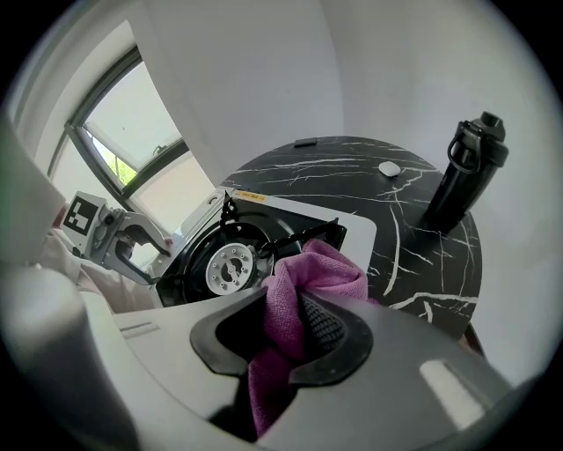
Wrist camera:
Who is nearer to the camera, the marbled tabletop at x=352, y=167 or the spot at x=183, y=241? Looks like the spot at x=183, y=241.
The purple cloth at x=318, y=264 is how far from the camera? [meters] Estimated at 0.112m.
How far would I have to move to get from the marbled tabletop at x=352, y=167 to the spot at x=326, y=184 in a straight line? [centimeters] About 11.0cm.
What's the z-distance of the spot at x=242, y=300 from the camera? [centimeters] Approximately 7.4cm.
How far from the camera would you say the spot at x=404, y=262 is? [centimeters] Roughly 16.5cm.
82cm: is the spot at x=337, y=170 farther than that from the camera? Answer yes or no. No
